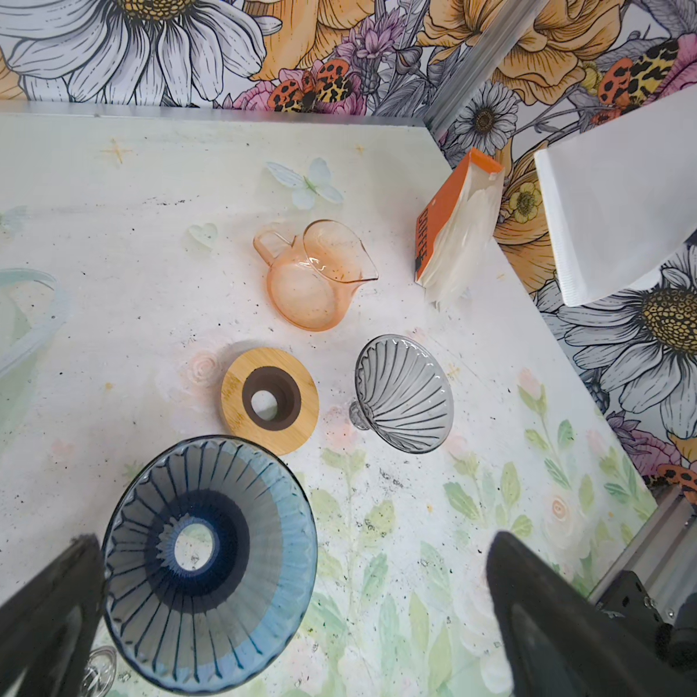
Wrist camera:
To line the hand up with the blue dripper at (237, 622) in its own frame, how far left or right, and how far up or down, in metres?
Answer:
left 0.028 m, then down 0.115 m
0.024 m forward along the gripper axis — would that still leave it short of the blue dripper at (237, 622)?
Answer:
yes
